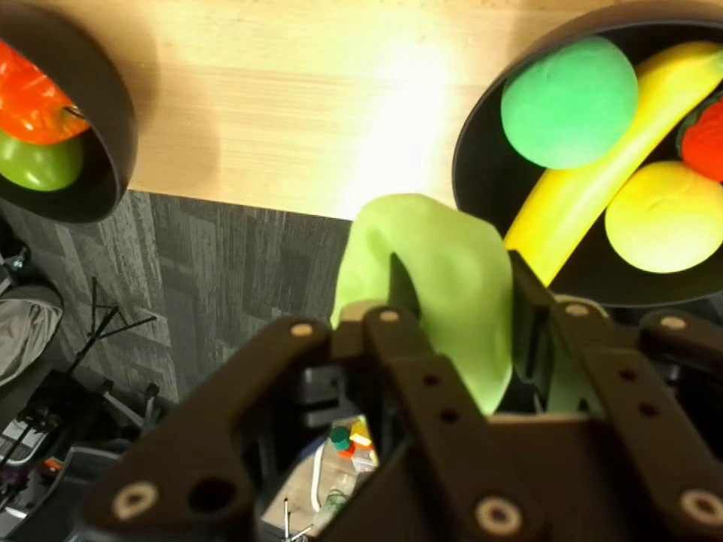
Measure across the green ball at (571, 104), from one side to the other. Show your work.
Actual size ~ 5.4 cm
Opposite edges: (545, 58), (600, 156)
Apparent size = sqrt((600 - 545)**2 + (156 - 58)**2) = 112 px
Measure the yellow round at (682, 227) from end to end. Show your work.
Actual size ~ 5.8 cm
Opposite edges: (617, 192), (719, 247)
Apparent size = sqrt((719 - 617)**2 + (247 - 192)**2) = 116 px
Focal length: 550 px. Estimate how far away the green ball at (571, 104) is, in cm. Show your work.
Depth = focal length * actual size / apparent size = 550 * 5.4 / 112 = 26.5 cm
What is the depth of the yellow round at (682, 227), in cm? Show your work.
Depth = focal length * actual size / apparent size = 550 * 5.8 / 116 = 27.5 cm
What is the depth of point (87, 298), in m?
2.187
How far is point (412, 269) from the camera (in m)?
0.153
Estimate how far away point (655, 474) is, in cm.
7.1
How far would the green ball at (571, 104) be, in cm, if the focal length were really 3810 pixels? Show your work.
Depth = focal length * actual size / apparent size = 3810 * 5.4 / 112 = 183.7 cm
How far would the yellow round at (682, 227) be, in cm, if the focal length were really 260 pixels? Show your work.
Depth = focal length * actual size / apparent size = 260 * 5.8 / 116 = 13.0 cm
